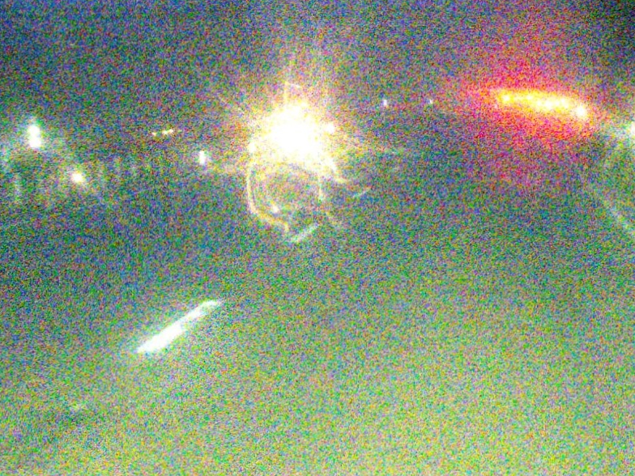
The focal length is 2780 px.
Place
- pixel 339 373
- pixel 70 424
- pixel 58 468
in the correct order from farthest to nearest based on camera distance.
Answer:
pixel 339 373 > pixel 70 424 > pixel 58 468

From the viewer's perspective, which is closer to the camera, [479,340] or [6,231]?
[479,340]

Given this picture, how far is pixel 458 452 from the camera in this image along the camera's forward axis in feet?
38.8

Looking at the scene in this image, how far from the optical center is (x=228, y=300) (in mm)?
19871

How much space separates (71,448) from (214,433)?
68 cm

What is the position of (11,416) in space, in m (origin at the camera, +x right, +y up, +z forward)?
(-1.45, -0.84, 13.35)

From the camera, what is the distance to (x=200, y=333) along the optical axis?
58.0 ft

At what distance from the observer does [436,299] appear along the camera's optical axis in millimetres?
20096

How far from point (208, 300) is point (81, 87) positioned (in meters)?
20.6

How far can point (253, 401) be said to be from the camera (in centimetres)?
1393

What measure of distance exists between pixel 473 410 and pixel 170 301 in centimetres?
605

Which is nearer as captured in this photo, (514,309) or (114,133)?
(514,309)

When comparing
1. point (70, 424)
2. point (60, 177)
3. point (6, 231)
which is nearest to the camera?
point (70, 424)

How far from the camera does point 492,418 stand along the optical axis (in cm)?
1307

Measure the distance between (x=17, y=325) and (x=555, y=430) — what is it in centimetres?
646

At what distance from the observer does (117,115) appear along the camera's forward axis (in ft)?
132

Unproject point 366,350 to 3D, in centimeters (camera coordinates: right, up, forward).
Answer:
(29, -66, 1652)

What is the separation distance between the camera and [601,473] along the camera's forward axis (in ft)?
37.1

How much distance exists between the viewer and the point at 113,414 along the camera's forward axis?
13117 millimetres

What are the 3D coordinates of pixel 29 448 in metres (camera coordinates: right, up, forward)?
(-1.21, -0.89, 11.85)

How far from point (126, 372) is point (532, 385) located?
2411 mm

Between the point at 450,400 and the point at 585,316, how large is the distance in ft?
16.3

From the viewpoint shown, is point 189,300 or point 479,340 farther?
point 189,300
